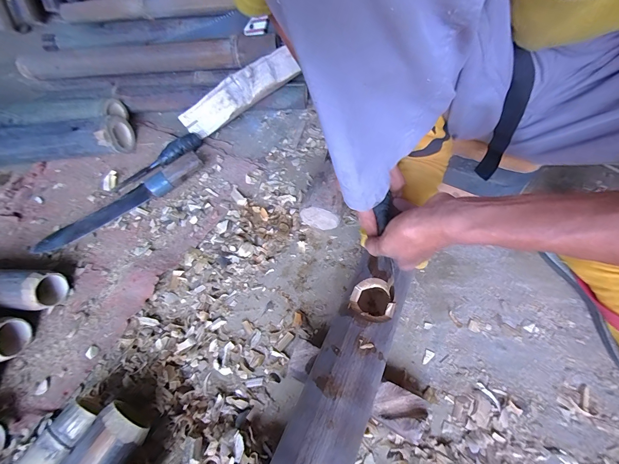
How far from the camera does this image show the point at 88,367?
41.3cm

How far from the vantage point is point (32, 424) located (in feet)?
1.220

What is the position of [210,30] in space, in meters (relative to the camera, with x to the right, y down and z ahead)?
(-0.234, -0.478, 0.721)

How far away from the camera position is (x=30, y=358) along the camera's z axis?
42.2 cm

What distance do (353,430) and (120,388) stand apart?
1.004 feet

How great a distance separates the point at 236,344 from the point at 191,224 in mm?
229

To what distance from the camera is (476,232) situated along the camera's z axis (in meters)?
0.237

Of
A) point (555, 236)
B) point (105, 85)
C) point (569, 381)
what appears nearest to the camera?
point (555, 236)

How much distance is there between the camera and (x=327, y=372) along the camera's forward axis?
306 mm

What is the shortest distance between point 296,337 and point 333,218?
181 millimetres

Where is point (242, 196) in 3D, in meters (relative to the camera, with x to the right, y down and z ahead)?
(-0.121, -0.064, 0.554)

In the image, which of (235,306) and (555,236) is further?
(235,306)

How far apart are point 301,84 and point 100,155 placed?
0.449 metres

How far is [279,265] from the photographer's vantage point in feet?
1.587

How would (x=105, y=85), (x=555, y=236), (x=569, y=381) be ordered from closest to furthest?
(x=555, y=236), (x=569, y=381), (x=105, y=85)

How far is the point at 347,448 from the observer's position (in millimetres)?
270

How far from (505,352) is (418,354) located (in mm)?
109

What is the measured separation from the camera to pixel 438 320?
1.365 ft

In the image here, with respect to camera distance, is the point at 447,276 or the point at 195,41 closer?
the point at 447,276

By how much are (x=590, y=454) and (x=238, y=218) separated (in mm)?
541

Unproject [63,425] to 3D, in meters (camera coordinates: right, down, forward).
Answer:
(-0.260, 0.205, 0.322)

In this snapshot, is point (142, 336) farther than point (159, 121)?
No

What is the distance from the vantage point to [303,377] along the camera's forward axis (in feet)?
1.168
